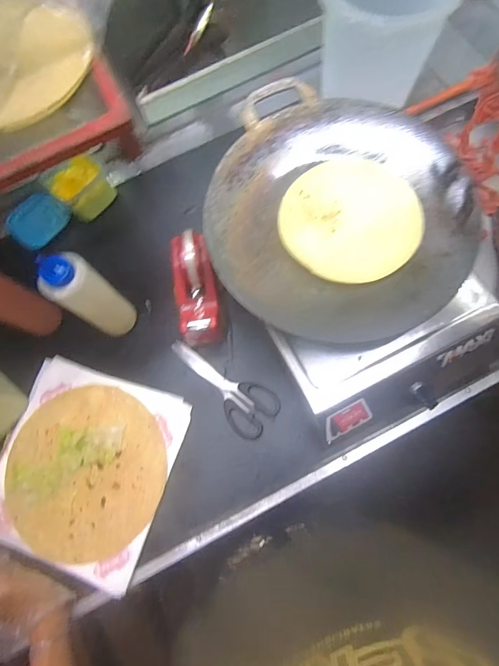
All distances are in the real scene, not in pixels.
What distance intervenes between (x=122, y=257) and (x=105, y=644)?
0.618 m

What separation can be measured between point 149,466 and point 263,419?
0.621ft

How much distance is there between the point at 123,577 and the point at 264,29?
1.691m

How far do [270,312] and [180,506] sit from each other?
0.322m

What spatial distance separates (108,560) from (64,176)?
0.648m

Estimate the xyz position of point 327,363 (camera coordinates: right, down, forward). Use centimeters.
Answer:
(9.8, 3.8, 44.7)

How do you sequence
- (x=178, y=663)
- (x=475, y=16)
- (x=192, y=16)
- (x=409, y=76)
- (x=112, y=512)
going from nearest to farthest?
1. (x=178, y=663)
2. (x=112, y=512)
3. (x=409, y=76)
4. (x=475, y=16)
5. (x=192, y=16)

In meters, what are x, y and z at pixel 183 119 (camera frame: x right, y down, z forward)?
(-0.139, -0.448, 0.739)

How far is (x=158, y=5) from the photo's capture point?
1.162 metres

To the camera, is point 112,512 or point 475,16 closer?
point 112,512

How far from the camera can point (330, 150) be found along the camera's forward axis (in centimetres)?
49.2

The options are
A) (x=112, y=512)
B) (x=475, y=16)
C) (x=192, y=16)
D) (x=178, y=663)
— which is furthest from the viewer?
(x=192, y=16)

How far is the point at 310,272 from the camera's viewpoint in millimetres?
451

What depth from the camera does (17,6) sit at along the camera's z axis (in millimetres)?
335

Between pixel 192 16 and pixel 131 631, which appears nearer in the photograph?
pixel 131 631

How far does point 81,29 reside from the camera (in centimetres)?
36.7

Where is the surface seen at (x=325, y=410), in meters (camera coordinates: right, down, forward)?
(0.096, 0.098, 0.446)

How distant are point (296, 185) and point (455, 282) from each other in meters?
0.240

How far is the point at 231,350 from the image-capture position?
1.921 ft

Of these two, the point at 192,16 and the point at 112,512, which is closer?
the point at 112,512

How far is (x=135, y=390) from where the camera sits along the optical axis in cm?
56.7

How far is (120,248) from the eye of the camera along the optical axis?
71.3 centimetres

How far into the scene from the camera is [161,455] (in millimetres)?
545
